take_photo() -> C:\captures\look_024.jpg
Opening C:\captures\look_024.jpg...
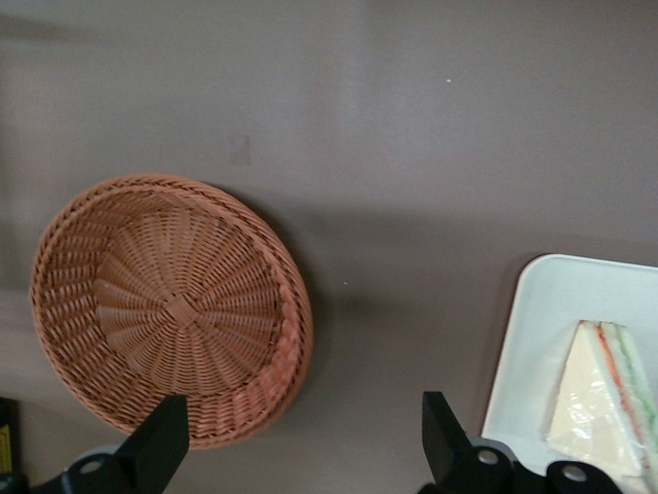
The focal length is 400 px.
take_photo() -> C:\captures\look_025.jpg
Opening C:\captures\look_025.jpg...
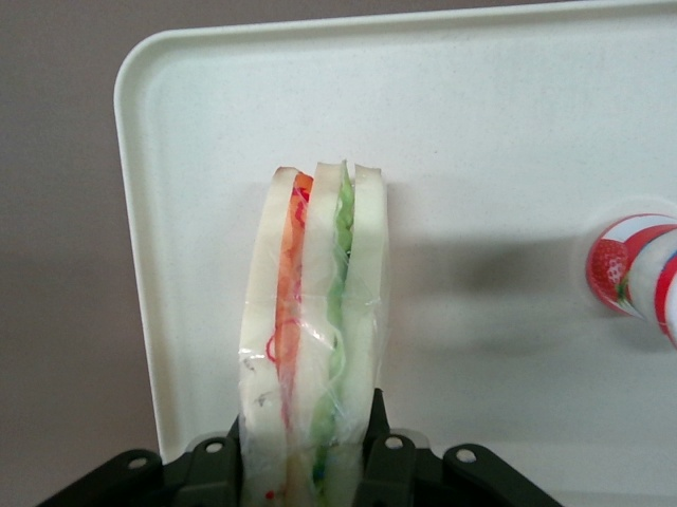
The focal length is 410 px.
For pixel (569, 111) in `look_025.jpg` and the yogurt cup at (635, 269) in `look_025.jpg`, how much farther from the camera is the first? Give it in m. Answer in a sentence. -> I'd say 0.026 m.
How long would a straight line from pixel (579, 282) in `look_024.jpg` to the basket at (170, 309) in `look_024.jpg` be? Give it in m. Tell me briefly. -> About 0.430 m, straight-line.
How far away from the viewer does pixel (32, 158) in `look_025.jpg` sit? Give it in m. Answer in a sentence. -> It's 0.222 m away.
